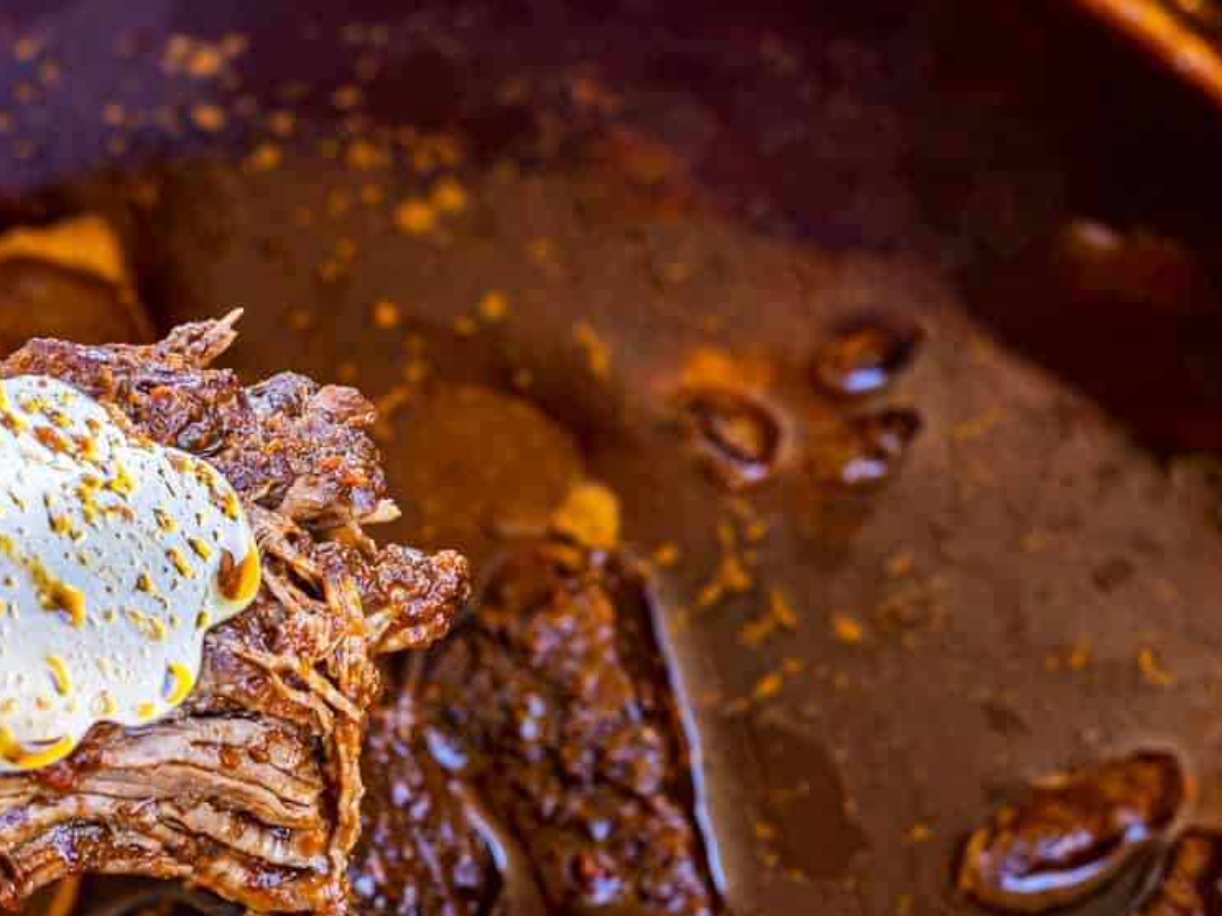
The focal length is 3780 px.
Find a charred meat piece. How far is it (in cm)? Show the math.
Location: (257, 668)
Endpoints: (193, 885), (291, 377)
Apparent size = √((291 − 193)² + (885 − 377)²) = 517 px
Real size ≈ 6.0 cm
Depth = focal length × real size ÷ apparent size = 3780 × 6.0 ÷ 517 = 43.9 cm
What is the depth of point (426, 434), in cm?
54.4
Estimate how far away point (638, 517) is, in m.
0.541
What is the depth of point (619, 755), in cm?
50.8
